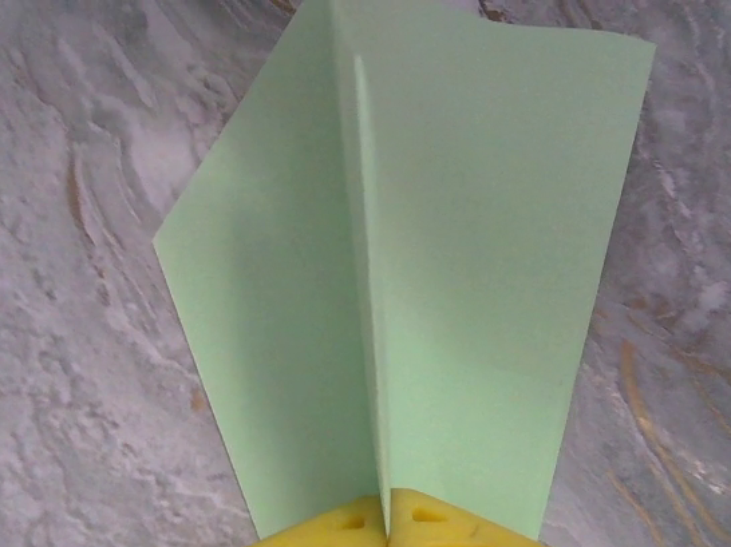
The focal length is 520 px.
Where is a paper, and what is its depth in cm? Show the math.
Position in the image: (382, 248)
Edge pixels: (167, 220), (588, 320)
Span in pixels = √((588 − 167)² + (320 − 220)²) = 433 px
Physical span ≈ 9.8 cm
Depth = focal length × physical span / span in pixels = 520 × 9.8 / 433 = 11.8 cm
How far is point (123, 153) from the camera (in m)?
0.124
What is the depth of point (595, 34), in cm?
14.9
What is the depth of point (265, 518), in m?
0.099
